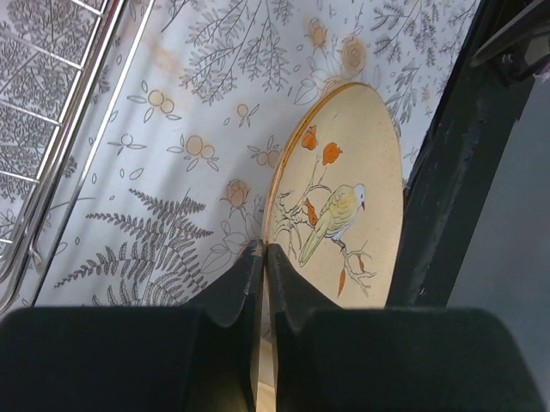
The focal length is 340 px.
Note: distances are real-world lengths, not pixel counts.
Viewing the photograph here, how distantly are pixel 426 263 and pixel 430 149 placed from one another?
11.8 centimetres

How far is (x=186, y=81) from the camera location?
21.4 cm

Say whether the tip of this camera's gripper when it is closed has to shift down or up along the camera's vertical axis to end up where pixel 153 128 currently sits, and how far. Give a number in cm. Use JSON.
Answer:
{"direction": "up", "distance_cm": 6.8}

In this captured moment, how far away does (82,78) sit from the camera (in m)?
0.187

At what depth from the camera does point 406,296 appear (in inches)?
13.47

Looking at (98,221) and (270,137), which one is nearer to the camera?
(98,221)

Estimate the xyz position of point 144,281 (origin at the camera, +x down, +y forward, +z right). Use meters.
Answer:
(0.046, 0.214, -0.079)

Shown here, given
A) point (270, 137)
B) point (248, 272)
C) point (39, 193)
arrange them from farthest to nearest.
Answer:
point (270, 137)
point (39, 193)
point (248, 272)

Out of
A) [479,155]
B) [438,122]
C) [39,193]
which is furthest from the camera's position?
[479,155]

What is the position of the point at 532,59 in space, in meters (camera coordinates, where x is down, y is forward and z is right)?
(-0.184, 0.409, 0.324)

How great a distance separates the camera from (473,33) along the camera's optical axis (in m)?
0.353

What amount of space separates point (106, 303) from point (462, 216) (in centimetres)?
36.5

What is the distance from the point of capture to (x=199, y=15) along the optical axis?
215 millimetres

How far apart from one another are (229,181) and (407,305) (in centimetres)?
23.4

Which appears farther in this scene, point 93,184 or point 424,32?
point 424,32

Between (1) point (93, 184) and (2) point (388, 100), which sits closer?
(1) point (93, 184)

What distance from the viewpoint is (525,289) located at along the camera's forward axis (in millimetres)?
468

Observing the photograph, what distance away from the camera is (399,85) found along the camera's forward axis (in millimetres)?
307

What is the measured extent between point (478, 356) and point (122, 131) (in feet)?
0.683

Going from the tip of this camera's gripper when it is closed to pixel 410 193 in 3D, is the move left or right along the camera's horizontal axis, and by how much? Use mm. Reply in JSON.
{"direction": "right", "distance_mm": 141}

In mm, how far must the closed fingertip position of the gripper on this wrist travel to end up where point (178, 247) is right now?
94

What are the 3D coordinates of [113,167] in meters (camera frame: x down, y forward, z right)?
(-0.025, 0.199, -0.092)

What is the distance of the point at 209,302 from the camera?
82 mm

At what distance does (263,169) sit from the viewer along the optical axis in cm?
24.8

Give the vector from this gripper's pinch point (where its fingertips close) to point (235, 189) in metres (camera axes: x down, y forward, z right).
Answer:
(-0.032, 0.089, -0.022)

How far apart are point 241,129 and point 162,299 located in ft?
0.416

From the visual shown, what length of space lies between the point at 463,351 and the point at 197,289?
21.6cm
